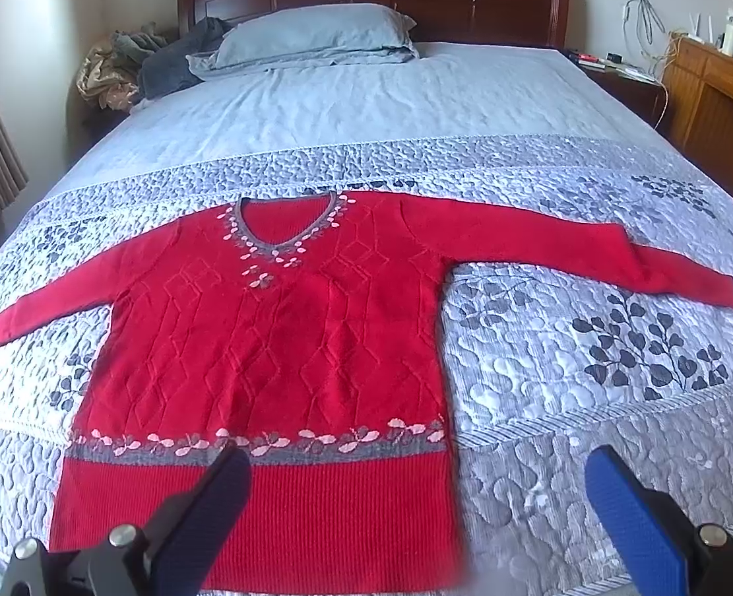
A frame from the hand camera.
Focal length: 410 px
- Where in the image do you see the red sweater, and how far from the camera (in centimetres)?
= (284, 336), 43.1 cm
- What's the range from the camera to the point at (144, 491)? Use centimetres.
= 29.8
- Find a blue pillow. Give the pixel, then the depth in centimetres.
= (311, 32), 125.6 cm
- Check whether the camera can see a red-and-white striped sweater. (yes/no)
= No
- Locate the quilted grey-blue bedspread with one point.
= (549, 369)
